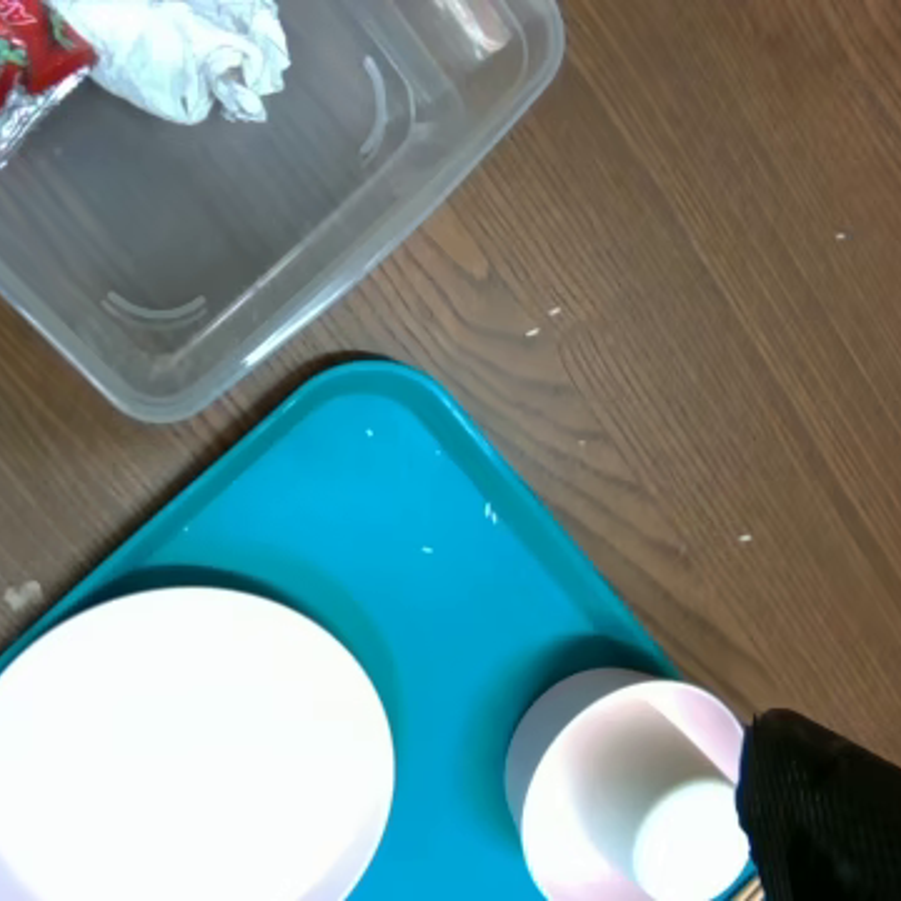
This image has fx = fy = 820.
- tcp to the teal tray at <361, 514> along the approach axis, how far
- 24.8 centimeters
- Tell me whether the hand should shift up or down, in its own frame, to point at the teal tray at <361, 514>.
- down
